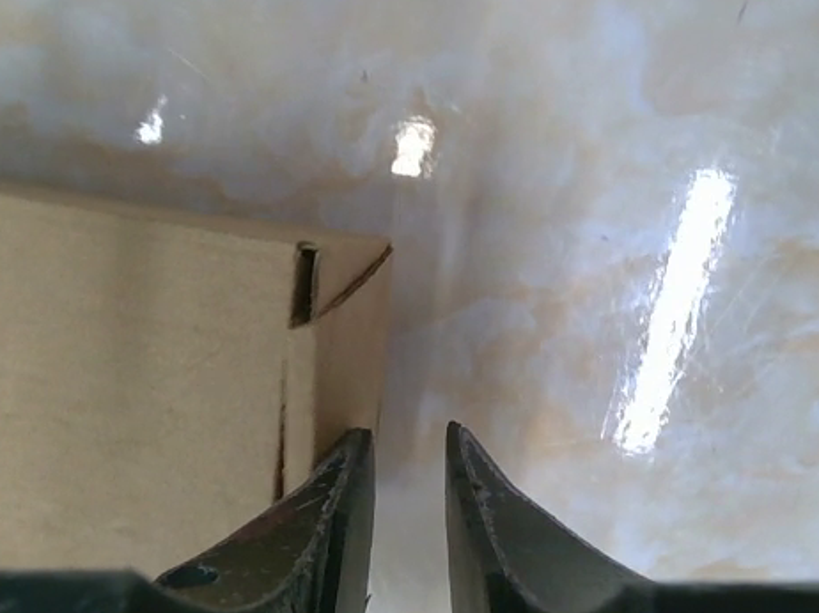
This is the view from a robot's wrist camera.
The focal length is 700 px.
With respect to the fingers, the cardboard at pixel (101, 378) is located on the left.
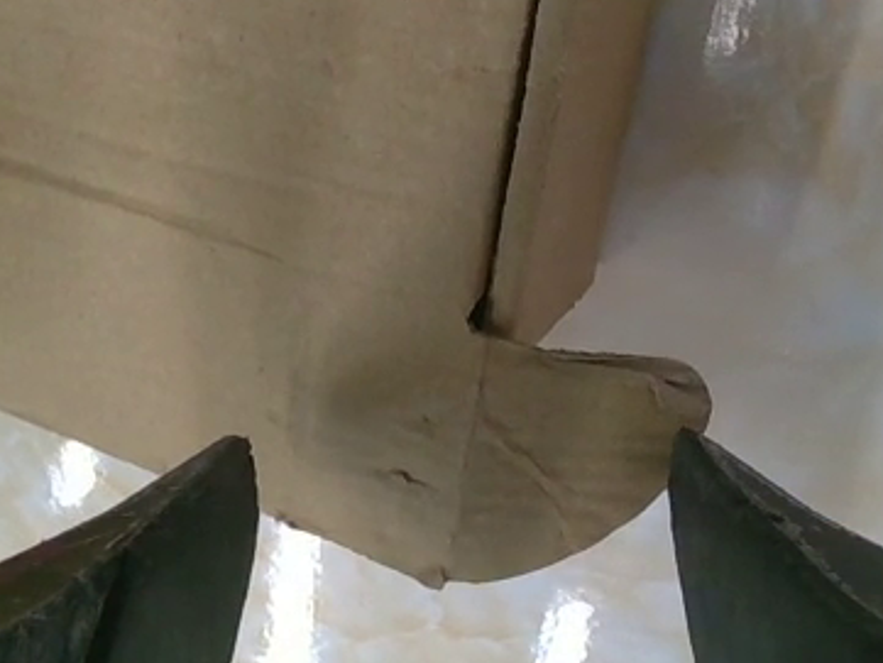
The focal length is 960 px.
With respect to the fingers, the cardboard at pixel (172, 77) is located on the left.
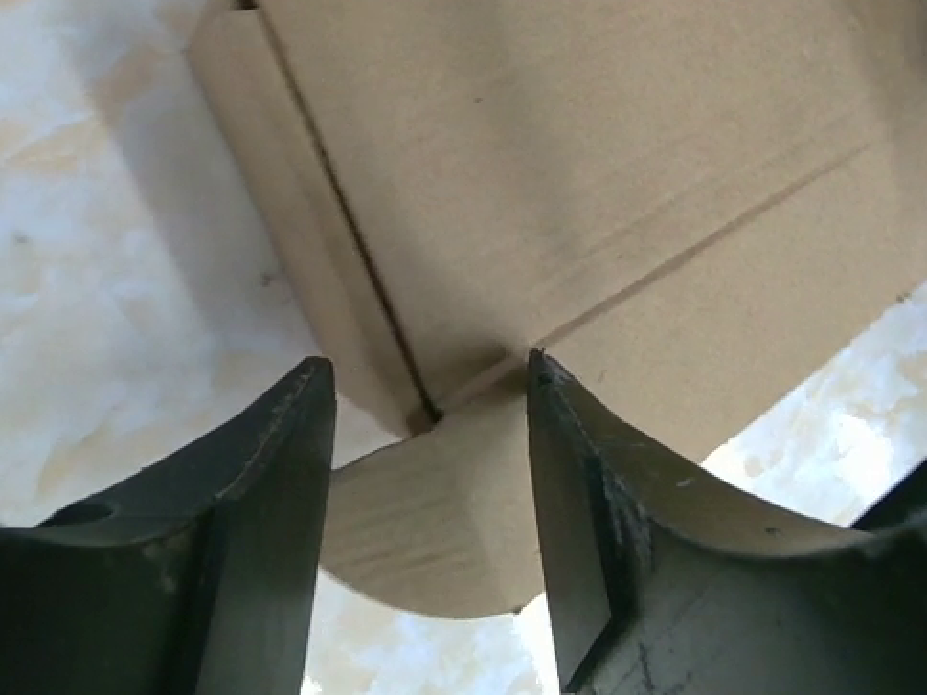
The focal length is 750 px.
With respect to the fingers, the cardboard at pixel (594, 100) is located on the right.
